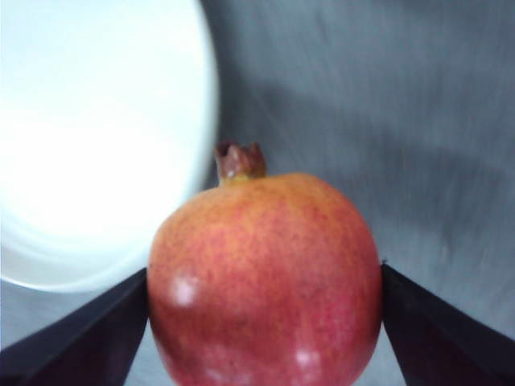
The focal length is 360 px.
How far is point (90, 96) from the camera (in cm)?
19.7
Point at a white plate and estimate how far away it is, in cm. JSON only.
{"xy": [97, 137], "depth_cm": 20.0}
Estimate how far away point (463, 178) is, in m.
0.161
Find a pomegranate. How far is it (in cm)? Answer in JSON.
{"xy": [265, 277], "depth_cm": 8.6}
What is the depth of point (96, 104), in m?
0.197
